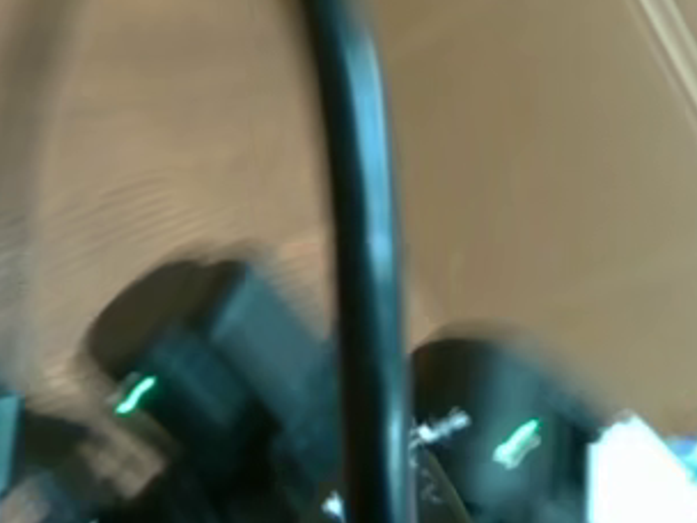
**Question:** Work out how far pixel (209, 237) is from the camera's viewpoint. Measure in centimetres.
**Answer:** 77.8

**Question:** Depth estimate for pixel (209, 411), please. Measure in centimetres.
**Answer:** 25.9

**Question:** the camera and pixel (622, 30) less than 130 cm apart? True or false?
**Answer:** true

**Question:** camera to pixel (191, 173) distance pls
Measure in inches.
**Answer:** 31.2

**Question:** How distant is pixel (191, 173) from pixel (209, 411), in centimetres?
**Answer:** 56.6

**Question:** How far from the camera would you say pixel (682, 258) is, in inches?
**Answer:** 34.0

